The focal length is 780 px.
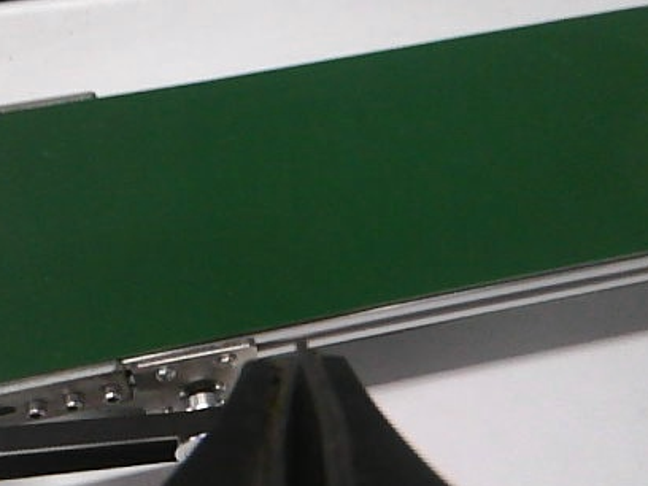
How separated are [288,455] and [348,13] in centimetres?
46.4

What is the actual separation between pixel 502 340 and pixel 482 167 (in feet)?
0.260

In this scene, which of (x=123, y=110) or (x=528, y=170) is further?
(x=123, y=110)

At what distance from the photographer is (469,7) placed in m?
0.528

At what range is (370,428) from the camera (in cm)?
9.5

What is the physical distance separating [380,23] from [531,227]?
236 mm

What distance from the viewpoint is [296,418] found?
11.4 centimetres

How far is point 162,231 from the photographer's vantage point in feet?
1.094

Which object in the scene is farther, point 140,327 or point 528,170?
point 528,170

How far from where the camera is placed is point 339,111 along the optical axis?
1.233ft

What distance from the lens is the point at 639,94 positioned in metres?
0.382

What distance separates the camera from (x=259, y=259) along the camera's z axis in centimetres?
32.5

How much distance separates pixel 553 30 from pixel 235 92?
168 millimetres

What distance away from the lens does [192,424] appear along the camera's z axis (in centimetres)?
30.7

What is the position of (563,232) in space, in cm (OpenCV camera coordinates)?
(10.0, -0.4, 33.3)

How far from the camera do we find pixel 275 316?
0.308 m

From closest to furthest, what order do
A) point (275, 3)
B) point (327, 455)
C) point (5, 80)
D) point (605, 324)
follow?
point (327, 455) → point (605, 324) → point (5, 80) → point (275, 3)

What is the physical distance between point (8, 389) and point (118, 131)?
136 millimetres

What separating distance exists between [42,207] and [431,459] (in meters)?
0.205

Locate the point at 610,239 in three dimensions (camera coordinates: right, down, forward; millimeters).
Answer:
(119, -2, 331)

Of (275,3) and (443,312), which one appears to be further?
(275,3)

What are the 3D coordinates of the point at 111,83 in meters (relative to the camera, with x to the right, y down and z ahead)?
(-0.133, -0.100, 0.484)

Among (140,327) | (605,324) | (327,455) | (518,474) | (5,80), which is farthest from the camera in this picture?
(5,80)
